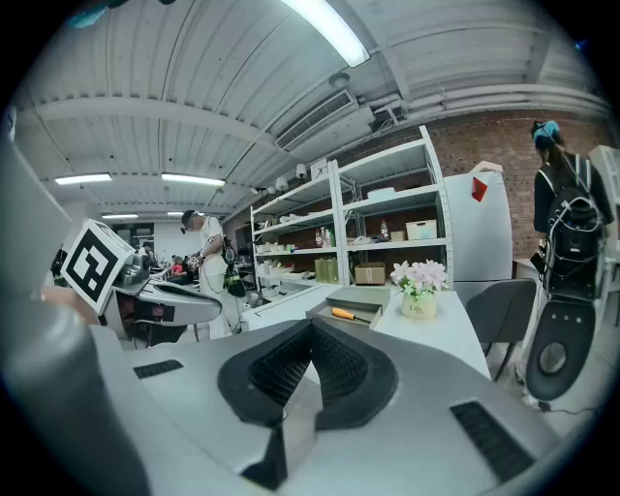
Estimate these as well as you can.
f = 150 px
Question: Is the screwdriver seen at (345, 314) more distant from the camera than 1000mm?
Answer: No

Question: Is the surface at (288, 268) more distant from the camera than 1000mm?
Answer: Yes

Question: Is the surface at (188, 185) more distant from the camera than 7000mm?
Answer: No

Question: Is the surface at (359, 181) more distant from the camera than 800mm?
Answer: Yes

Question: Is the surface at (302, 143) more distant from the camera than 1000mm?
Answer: Yes

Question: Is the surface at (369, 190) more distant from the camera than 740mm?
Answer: Yes

